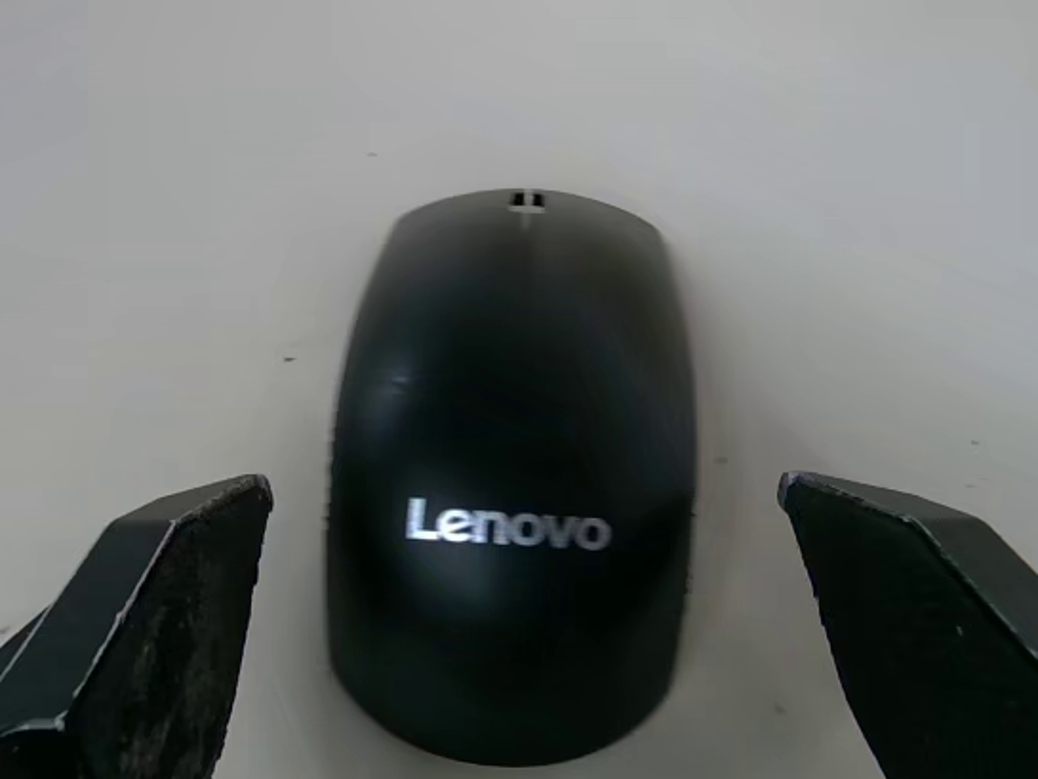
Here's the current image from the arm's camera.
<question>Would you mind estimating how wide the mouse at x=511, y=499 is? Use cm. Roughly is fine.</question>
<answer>5 centimetres.</answer>
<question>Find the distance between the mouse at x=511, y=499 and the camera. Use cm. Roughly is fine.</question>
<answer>10 centimetres.</answer>
